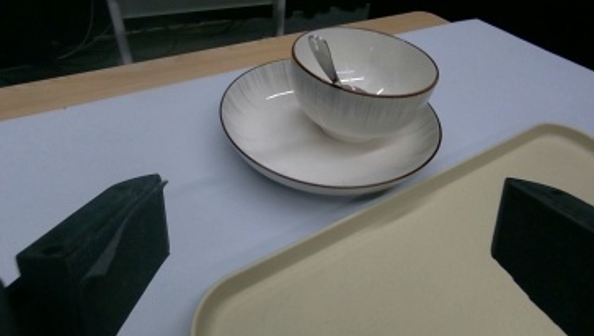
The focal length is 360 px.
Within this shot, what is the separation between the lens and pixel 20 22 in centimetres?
127.1

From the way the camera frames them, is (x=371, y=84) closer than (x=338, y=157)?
No

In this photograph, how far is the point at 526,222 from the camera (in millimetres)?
83

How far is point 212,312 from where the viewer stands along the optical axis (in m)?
0.19

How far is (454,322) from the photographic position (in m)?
0.20

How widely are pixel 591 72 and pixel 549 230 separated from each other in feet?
1.71

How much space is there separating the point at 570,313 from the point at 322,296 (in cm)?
14.6

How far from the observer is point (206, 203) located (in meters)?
0.25

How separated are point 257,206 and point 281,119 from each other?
0.316 feet

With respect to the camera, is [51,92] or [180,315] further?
[51,92]

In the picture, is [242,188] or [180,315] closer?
[180,315]

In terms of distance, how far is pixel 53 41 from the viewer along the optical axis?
1588mm

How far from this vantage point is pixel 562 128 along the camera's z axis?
1.098ft

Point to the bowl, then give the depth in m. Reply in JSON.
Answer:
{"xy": [364, 79], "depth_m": 0.321}

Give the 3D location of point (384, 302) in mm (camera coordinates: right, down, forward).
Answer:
(51, 79, 206)

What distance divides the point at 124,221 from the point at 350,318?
16.0 centimetres

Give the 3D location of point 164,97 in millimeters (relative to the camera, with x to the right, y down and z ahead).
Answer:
(-129, -69, 341)

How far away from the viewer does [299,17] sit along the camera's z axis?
7.433ft
